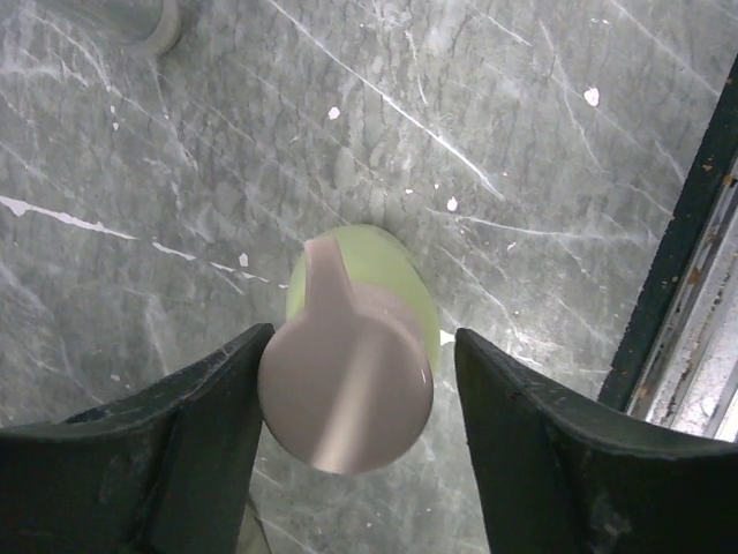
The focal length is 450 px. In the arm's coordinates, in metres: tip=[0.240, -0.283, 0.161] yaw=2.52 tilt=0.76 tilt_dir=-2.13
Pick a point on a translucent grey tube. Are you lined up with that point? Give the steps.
Translucent grey tube: at (144, 25)
Spot straight below the gripper: (371, 337)
Gap right in the image ~ -0.137 m
Gap up in the image ~ 0.150 m
Image right, in the arm's axes = (cos(yaw), sin(yaw)) = (cos(2.52), sin(2.52)) = (-0.813, 0.582)
Image up, in the arm's axes = (-sin(yaw), cos(yaw)) = (-0.582, -0.813)
Move = gap right * image right + gap up * image up = -0.137 * (-0.813, 0.582) + 0.150 * (-0.582, -0.813) = (0.024, -0.202) m
New position = tip + move = (0.240, -0.283) + (0.024, -0.202) = (0.264, -0.485) m
Length of the move = sqrt(0.024**2 + (-0.202)**2) = 0.203 m
Lined up (within 0.02 m)? 0.203 >= 0.02, so no
